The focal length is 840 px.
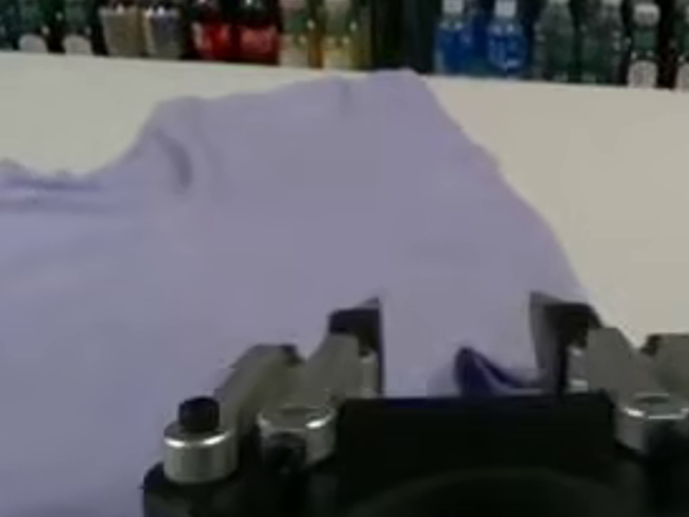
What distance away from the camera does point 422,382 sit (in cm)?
29.1

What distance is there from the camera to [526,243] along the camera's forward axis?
0.354 m

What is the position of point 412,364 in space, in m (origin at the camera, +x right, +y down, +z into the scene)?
(0.025, 0.037, 0.299)

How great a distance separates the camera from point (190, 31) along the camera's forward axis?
1391 mm

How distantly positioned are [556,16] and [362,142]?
35.59 inches

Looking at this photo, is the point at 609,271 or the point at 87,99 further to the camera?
the point at 87,99

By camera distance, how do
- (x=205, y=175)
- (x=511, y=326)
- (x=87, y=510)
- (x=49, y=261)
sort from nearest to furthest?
(x=87, y=510) → (x=511, y=326) → (x=49, y=261) → (x=205, y=175)

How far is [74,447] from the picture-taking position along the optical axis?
0.280 meters

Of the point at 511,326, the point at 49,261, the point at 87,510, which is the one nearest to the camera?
the point at 87,510

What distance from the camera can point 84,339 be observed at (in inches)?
12.74

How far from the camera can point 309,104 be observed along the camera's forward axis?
473 millimetres

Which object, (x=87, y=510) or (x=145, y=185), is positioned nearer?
(x=87, y=510)

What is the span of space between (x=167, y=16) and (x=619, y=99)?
40.76 inches

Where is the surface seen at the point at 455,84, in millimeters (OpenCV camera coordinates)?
(66, -103, 488)

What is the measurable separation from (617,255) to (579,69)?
1007 mm

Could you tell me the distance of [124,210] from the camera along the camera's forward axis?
39.3 cm

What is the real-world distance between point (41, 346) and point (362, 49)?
3.233ft

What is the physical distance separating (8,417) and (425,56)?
1108 millimetres

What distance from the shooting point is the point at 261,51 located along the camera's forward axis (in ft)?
4.449

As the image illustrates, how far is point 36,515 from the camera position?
261 mm

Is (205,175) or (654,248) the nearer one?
(654,248)

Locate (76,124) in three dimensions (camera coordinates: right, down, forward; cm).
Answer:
(-13.9, -7.2, 46.6)

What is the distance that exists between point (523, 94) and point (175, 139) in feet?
0.636
